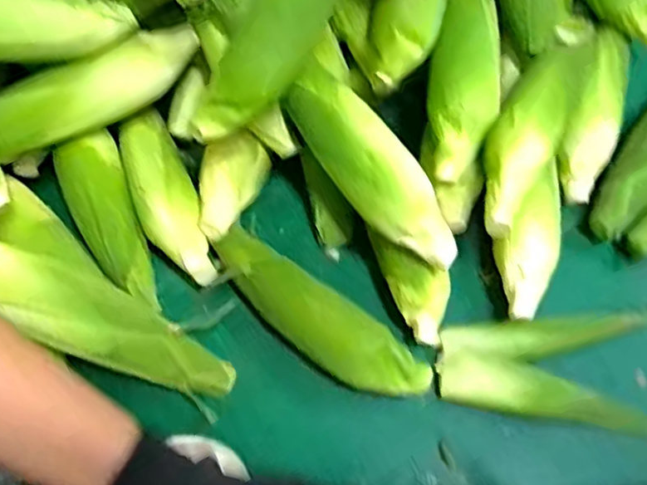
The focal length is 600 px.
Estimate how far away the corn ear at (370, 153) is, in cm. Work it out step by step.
Edge pixels: (298, 76), (449, 266)
Physical size ≈ 22.4 cm
Size in the image = √((449 − 298)² + (266 − 76)²) = 243 px
Depth = focal length × physical size / size in the image = 600 × 22.4 / 243 = 55.3 cm
